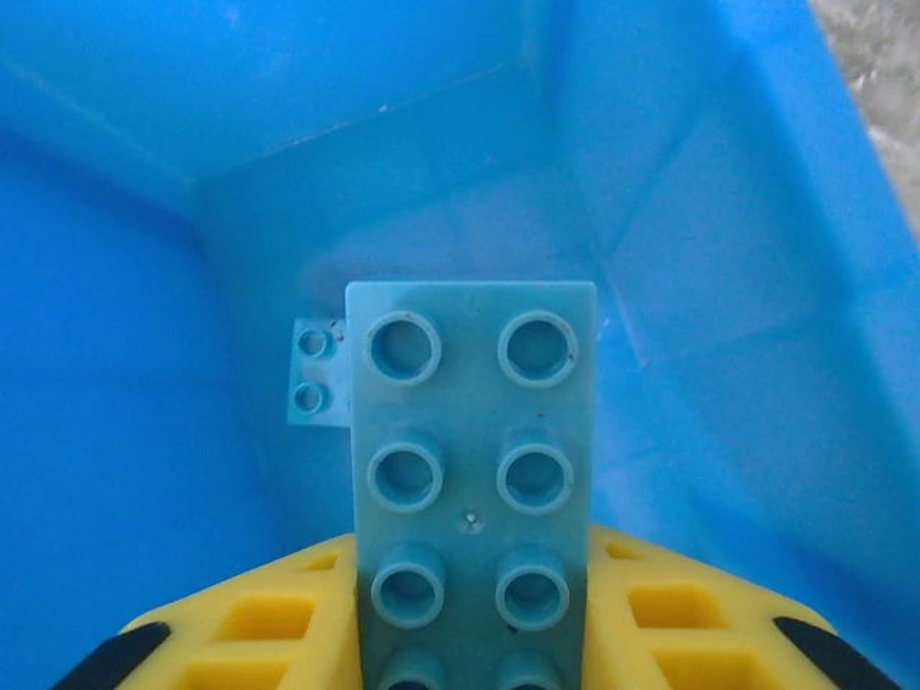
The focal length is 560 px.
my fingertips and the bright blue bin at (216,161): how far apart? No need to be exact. Right now, the bright blue bin is 0.16 meters from the gripper tips.
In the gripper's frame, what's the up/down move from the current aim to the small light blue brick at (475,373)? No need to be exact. For the arm to point straight at the small light blue brick at (475,373), its up/down shift in the gripper's own frame is 0.04 meters up.
